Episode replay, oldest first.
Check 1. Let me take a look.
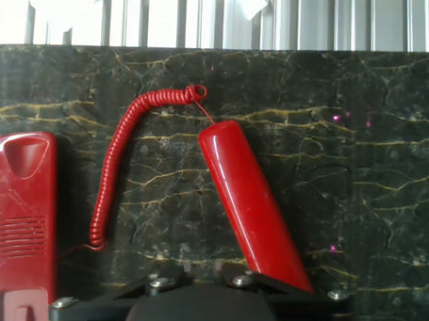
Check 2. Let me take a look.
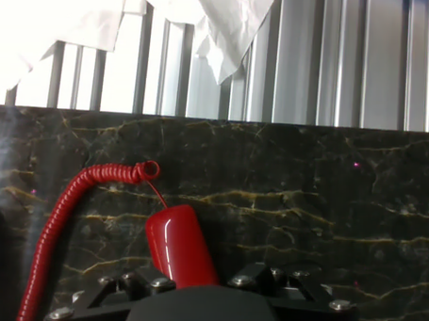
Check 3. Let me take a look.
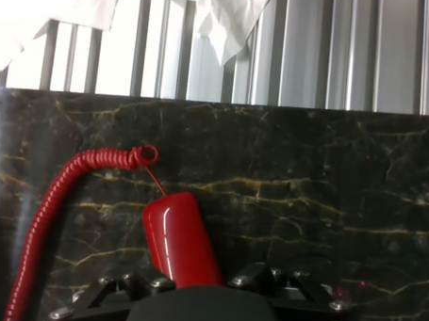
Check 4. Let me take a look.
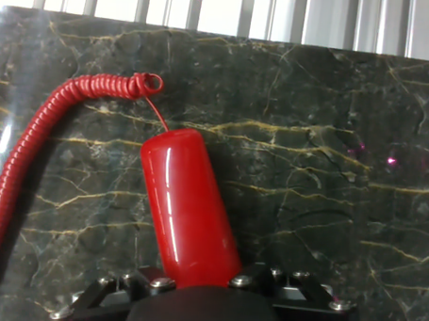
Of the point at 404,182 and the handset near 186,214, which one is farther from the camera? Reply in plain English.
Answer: The farther one is the point at 404,182.
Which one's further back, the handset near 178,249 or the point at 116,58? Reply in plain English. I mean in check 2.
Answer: My answer is the point at 116,58.
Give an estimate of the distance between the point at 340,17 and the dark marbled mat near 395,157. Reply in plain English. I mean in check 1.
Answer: Around 15.8 centimeters, point to point.
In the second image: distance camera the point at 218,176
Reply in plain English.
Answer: Maybe 38.1 centimeters.
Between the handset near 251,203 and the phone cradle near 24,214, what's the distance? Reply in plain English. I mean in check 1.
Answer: 20.9 centimeters or so.
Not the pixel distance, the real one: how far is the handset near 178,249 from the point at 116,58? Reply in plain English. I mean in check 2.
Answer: Roughly 18.6 centimeters in a straight line.
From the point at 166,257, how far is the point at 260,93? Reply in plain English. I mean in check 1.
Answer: Around 19.3 centimeters, point to point.
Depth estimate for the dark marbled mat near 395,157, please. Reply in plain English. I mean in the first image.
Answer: I'd estimate 44.0 centimeters.
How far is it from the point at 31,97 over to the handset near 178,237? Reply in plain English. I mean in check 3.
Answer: It's about 18.1 centimeters.
